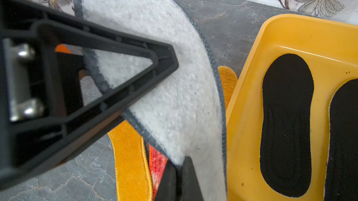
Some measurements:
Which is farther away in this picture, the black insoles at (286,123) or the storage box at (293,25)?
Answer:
Farther: the storage box
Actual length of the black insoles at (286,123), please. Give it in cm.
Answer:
close to 23.0 cm
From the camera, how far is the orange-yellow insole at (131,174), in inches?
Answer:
Estimated at 10.8 in.
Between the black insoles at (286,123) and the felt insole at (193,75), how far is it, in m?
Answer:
The distance is about 0.234 m.
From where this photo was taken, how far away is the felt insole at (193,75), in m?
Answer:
Looks like 0.110 m.
